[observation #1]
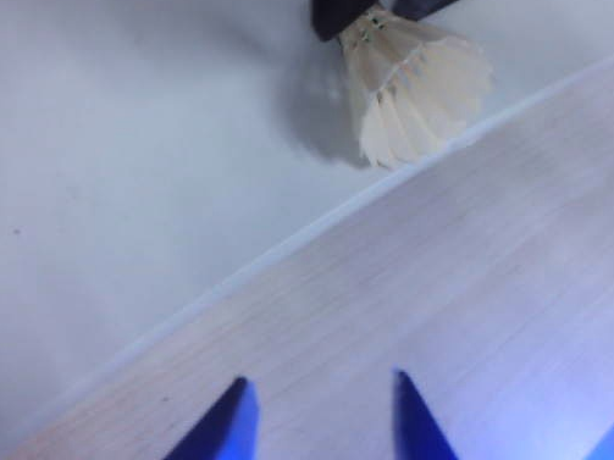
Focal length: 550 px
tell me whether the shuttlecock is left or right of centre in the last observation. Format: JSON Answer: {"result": "right"}
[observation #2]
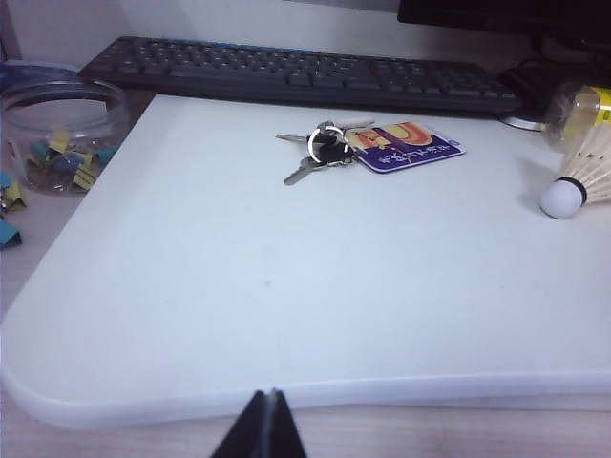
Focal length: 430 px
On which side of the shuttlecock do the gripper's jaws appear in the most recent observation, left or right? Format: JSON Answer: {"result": "left"}
